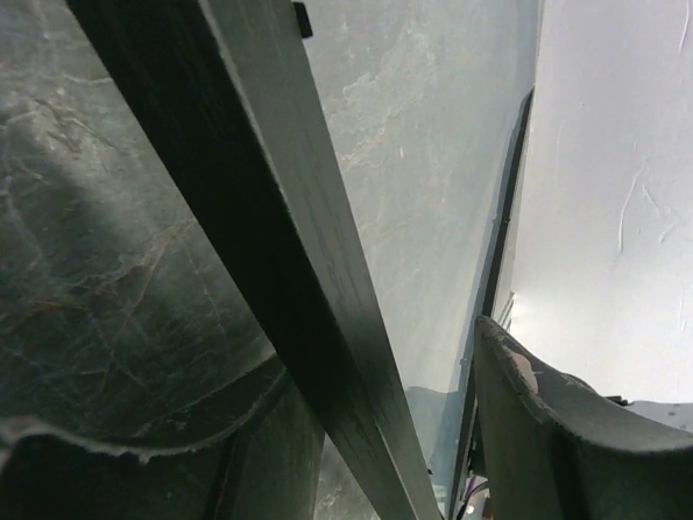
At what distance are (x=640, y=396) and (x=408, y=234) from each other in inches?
24.64

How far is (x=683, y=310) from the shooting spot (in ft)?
2.045

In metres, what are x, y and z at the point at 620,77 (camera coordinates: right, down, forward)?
(0.339, -0.227, 0.588)

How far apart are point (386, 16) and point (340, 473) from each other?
7.08 inches

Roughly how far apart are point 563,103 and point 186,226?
2.077 ft

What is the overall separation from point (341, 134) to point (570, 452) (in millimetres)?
129

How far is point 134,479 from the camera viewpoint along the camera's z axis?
0.153ft

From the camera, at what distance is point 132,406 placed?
10.4cm

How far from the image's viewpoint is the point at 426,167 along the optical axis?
0.254 m

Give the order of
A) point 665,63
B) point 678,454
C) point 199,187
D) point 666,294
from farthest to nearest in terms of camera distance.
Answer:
point 666,294 → point 665,63 → point 199,187 → point 678,454

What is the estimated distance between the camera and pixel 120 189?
0.095 m

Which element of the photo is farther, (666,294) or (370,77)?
(666,294)

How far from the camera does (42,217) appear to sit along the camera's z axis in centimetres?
8.3

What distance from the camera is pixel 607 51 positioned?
0.587 m

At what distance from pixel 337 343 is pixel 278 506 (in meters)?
0.029

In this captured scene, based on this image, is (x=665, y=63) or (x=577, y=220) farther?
(x=577, y=220)

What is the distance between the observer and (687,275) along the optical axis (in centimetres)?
61.0

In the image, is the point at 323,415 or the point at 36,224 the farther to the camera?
the point at 323,415

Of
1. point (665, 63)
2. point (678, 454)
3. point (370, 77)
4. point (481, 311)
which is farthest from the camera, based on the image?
point (665, 63)

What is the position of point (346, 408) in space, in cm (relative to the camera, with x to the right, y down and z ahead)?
(0.0, 3.3, 11.1)

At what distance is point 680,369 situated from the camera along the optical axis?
64.4cm

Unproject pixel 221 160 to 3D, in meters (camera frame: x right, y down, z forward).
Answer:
(-0.016, -0.013, 0.066)

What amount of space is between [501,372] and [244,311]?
68 mm
